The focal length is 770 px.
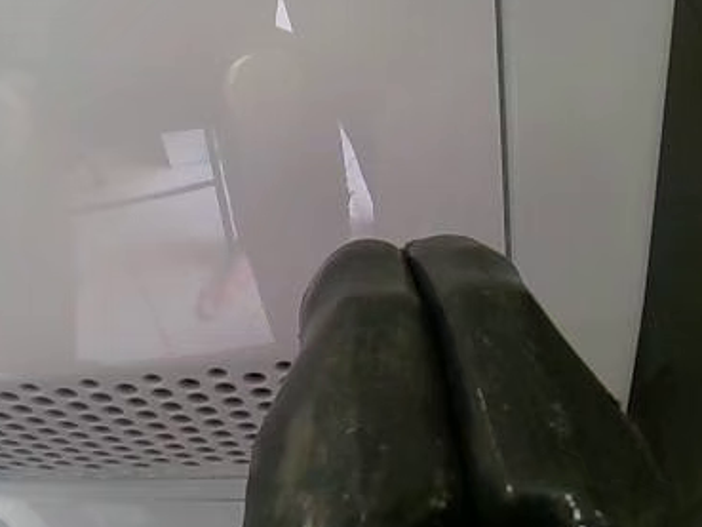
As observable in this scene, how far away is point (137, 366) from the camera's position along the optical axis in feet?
0.584

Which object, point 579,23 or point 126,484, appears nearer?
point 579,23

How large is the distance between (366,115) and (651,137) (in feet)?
0.152

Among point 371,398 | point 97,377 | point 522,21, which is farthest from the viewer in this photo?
point 97,377

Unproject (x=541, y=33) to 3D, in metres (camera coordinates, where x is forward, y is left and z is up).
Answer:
(0.112, -0.027, 0.033)

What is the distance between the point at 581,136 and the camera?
0.124 m

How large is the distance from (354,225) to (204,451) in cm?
9.9

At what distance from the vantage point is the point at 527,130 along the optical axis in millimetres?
123

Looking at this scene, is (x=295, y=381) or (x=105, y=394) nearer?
(x=295, y=381)

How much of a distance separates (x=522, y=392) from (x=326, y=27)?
0.216 feet

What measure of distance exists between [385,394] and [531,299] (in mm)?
23

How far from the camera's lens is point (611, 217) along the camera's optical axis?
0.450 ft

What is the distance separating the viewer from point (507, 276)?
0.082 m

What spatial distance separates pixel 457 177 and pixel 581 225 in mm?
25

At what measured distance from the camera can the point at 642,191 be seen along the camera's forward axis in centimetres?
13.3

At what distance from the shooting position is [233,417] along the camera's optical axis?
0.191m

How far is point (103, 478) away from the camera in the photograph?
23.8 centimetres

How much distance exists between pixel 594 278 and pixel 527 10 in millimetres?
59

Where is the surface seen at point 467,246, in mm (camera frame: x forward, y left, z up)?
(102, -15, 2)

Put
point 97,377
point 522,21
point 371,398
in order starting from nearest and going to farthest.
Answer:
point 371,398
point 522,21
point 97,377

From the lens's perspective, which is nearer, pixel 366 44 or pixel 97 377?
pixel 366 44

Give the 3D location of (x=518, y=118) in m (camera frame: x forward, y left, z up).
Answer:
(0.122, -0.026, 0.023)

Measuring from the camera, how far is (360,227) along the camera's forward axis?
0.139 m
